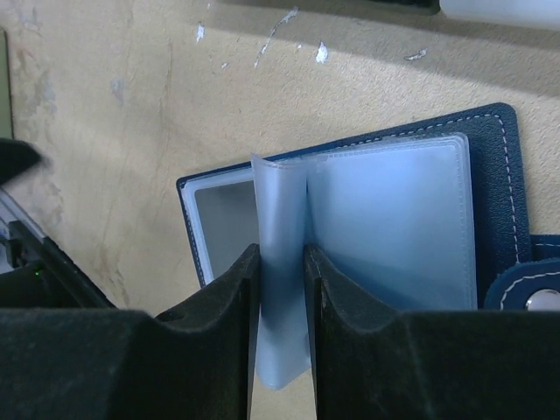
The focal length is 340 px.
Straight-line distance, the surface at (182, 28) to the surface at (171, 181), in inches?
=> It comes to 3.3 inches.
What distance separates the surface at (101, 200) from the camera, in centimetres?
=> Roughly 26.7 centimetres.
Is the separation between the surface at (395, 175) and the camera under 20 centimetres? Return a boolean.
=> true
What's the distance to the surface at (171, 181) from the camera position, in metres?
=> The depth is 0.207 metres.
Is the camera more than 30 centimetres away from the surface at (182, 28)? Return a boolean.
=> false
